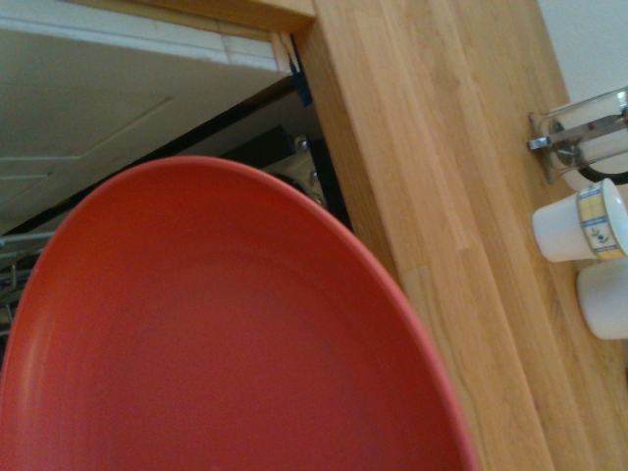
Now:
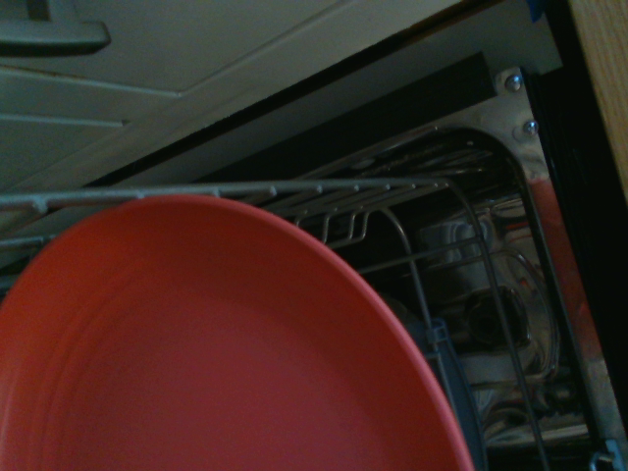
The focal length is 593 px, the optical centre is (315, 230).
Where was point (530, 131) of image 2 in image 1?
[314, 179]
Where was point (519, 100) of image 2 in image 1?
[307, 157]
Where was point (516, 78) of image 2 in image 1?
[304, 142]
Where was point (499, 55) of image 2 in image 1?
[293, 126]
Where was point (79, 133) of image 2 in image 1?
[22, 185]
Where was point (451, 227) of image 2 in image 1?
hidden
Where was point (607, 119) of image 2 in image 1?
[338, 175]
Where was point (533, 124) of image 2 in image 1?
[315, 174]
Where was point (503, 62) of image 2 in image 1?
[295, 132]
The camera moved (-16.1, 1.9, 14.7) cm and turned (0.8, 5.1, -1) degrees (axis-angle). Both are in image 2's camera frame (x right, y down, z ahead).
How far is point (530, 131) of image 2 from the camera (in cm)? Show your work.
Same point in image 1: (314, 179)
Lens distortion: small
With the camera's turn undone = (314, 179) rotated by (-0.8, -5.1, 1) degrees = (262, 187)
Disparity in x = 262 - 530 = -268 px
Pixels from centre = 262 - 315 = -53 px
Depth = (focal length · move right - pixels from centre · move ahead) / disparity = (593 · (-16.1) - (-53) · 14.7) / (-268) = (-9547.3 - (-779.1)) / (-268) = -8768.2 / (-268) = 32.7 cm
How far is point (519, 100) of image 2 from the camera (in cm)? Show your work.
Same point in image 1: (307, 157)
Lens distortion: small
With the camera's turn undone = (307, 157) rotated by (-0.8, -5.1, 1) degrees = (255, 164)
Disparity in x = 255 - 519 = -264 px
Pixels from centre = 255 - 315 = -60 px
Depth = (focal length · move right - pixels from centre · move ahead) / disparity = (593 · (-16.1) - (-60) · 14.7) / (-264) = (-9547.3 - (-882)) / (-264) = -8665.3 / (-264) = 32.8 cm
